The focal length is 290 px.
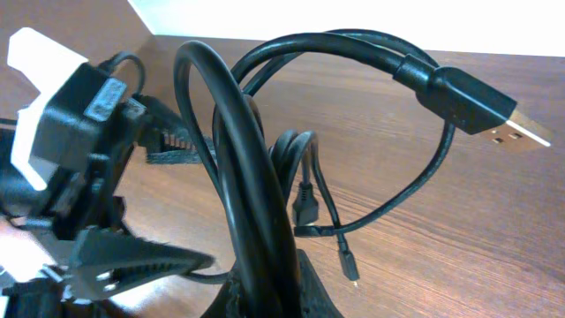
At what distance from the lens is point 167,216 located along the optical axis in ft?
1.934

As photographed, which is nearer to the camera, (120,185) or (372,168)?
(372,168)

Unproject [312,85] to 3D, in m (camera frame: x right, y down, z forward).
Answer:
(0.078, -0.173, 0.677)

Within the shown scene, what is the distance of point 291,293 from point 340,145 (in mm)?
516

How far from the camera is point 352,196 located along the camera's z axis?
499mm

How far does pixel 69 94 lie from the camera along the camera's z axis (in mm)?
139

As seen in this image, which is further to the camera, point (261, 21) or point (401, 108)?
point (261, 21)

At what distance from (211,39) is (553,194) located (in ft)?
3.005

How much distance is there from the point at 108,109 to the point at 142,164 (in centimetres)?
59.8

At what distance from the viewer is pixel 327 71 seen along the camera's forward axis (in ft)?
2.256

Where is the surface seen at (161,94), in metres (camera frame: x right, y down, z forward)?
(-0.348, -0.188, 0.837)

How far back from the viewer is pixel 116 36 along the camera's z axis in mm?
963

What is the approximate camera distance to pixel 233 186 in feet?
0.235

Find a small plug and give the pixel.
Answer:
(350,264)

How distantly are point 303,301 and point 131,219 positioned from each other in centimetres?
64.8

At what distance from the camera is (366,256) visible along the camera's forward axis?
0.440 m

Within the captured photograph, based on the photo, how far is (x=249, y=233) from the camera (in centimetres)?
6.8

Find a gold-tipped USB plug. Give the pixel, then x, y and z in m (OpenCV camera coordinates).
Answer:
(517,128), at (0.079, -0.010, 0.094)

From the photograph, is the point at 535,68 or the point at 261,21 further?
the point at 261,21
